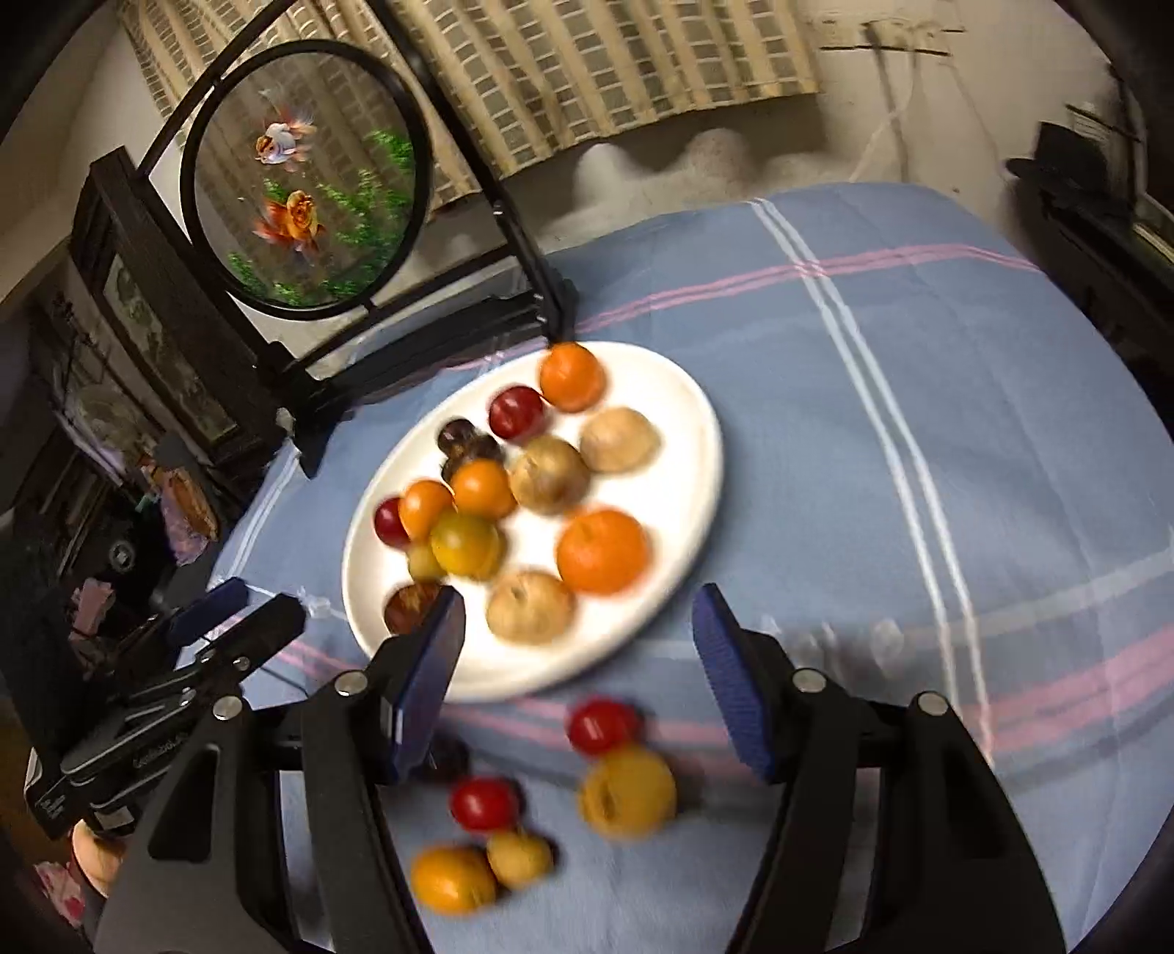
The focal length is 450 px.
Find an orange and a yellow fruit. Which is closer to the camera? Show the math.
Orange: at (573, 376), depth ≈ 29.2 cm
Yellow fruit: at (626, 791), depth ≈ 13.1 cm
Comparison: 13.1 < 29.2
Answer: yellow fruit
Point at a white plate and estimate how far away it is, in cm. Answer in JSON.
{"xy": [697, 410], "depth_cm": 23.4}
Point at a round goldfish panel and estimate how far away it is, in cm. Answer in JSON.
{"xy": [309, 169], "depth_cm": 27.4}
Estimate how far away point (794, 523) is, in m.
0.20
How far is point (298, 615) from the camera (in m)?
0.15
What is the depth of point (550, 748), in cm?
18.3
